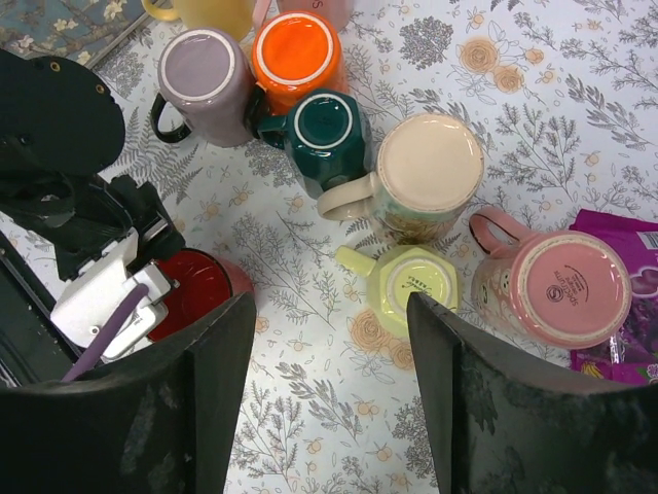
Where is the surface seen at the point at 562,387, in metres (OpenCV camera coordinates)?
(0.035, 0.021, 0.062)

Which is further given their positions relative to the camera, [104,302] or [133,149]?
[133,149]

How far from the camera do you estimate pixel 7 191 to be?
0.227 metres

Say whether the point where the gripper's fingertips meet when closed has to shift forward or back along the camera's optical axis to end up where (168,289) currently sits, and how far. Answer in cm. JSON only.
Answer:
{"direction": "forward", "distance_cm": 8.8}

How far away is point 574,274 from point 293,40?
305mm

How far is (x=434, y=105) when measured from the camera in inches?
16.90

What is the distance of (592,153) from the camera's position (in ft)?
1.340

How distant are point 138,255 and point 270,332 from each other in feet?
0.576

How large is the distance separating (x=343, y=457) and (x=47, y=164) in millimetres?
351

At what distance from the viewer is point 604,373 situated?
0.333 meters

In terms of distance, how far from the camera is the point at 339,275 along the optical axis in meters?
0.417

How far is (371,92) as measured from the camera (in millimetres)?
437

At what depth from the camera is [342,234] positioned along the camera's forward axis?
422 millimetres

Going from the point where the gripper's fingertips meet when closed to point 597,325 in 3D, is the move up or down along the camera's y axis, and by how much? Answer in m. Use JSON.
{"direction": "down", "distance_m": 0.033}

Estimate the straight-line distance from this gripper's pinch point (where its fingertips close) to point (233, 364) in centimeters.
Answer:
4.3

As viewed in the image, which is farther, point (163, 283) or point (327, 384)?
point (327, 384)

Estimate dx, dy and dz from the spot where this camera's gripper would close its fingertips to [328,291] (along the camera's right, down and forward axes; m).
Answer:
(-0.003, 0.022, 0.266)

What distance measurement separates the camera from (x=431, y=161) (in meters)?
0.282

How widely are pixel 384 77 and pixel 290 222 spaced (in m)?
0.189

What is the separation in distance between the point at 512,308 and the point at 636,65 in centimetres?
32.4

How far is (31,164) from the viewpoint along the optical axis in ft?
0.616

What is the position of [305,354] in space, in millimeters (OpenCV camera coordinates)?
(-28, 105, 410)

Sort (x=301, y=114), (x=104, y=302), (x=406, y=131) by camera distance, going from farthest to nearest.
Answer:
(x=301, y=114) → (x=406, y=131) → (x=104, y=302)

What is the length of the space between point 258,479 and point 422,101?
1.395ft

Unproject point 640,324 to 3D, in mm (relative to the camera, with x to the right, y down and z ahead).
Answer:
(246, 59, 319)

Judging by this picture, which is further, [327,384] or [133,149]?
[133,149]

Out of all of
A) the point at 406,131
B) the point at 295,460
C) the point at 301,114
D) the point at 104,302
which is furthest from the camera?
the point at 295,460
